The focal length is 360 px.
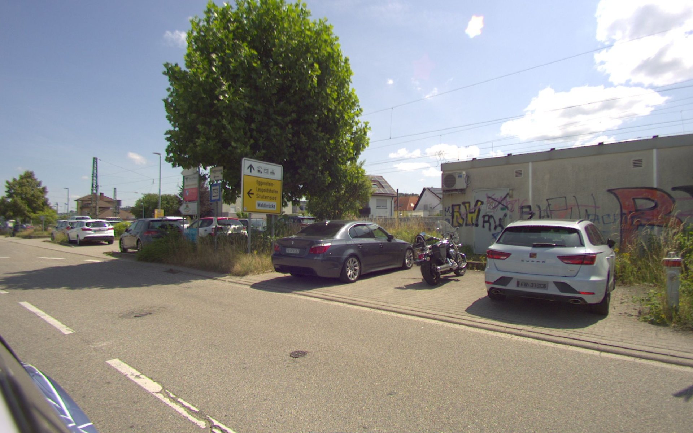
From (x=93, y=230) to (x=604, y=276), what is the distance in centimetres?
2391

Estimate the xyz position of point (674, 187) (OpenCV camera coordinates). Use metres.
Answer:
(8.49, -0.70, 9.18)

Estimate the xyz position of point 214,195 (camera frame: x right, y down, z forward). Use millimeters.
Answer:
(-4022, -601, 11445)

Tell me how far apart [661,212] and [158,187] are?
29.7m

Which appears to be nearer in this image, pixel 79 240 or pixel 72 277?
pixel 72 277

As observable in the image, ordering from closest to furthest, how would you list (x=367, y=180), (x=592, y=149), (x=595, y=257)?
1. (x=595, y=257)
2. (x=592, y=149)
3. (x=367, y=180)

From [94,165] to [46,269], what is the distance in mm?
51148

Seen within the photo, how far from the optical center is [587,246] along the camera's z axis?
506 centimetres

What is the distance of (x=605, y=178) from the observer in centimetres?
1019

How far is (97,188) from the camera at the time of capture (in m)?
53.5

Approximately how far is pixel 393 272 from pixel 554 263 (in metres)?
5.02

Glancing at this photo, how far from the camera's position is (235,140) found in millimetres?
10407

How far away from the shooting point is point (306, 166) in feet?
40.3

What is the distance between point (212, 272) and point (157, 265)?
322 centimetres

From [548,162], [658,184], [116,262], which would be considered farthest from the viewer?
[116,262]

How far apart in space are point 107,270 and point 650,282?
13994mm

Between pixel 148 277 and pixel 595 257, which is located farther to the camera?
pixel 148 277

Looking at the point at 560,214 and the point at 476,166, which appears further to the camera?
the point at 476,166

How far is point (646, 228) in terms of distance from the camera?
9537 millimetres

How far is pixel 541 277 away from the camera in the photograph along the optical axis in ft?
16.8

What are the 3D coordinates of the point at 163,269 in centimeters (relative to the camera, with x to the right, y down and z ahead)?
(-551, 162, 1114)

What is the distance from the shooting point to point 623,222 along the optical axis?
9.85 metres

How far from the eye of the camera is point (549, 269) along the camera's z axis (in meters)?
5.16
